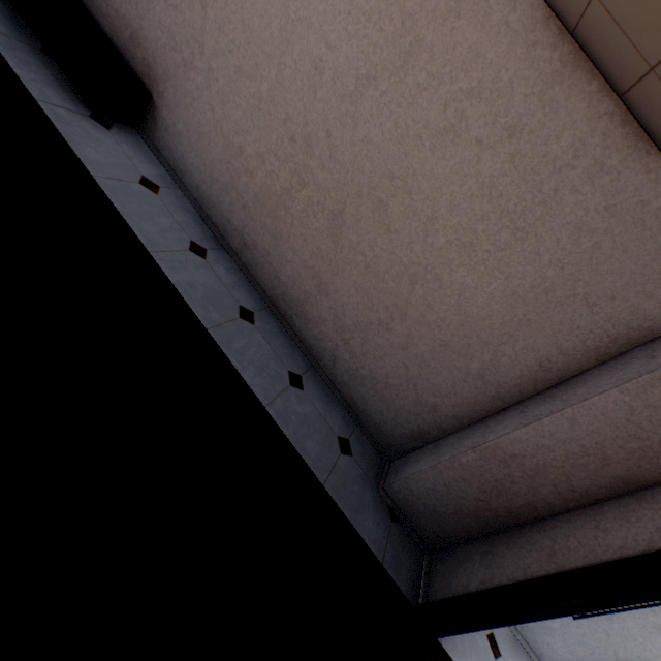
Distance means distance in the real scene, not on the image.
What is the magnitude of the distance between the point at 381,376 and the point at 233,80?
9.84ft

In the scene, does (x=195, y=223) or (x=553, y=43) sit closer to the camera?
(x=553, y=43)

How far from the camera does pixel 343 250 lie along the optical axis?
298cm

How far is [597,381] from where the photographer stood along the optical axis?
92.0 inches

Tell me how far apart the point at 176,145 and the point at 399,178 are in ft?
7.50

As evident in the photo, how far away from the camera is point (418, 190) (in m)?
2.64

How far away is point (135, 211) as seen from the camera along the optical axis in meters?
2.72

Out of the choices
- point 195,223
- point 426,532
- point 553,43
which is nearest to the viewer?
point 553,43

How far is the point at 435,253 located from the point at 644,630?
3771 mm

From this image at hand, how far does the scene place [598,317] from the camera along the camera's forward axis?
2436mm

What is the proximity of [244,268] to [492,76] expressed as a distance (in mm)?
2542

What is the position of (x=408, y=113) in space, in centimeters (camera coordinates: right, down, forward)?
(60, -167, 253)

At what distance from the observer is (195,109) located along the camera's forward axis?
314cm

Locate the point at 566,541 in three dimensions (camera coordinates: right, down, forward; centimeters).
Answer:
(163, 146, 228)

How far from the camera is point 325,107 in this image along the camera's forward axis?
273cm

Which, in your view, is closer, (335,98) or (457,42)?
(457,42)

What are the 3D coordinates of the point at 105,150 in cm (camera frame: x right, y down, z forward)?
(-195, -157, 287)

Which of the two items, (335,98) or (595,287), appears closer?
(595,287)

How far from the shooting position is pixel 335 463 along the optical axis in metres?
2.79

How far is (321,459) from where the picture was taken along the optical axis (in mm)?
2701

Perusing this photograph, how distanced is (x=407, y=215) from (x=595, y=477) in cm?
238

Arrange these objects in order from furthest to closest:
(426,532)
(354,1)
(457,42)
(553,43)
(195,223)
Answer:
(195,223)
(426,532)
(354,1)
(457,42)
(553,43)

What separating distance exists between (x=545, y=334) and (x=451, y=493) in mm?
1504
